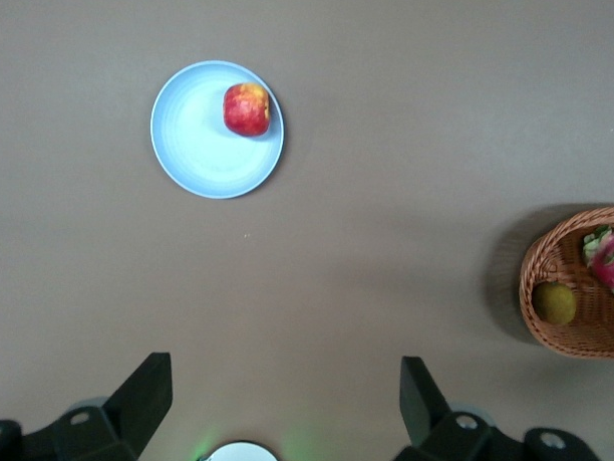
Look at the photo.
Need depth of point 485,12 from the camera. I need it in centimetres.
57.1 cm.
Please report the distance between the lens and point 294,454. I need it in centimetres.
72.0 cm.
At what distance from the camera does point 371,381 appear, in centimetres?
69.0 cm.
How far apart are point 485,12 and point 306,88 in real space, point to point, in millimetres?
288 mm.
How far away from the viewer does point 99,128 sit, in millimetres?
605 mm.
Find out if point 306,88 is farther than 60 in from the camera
No.
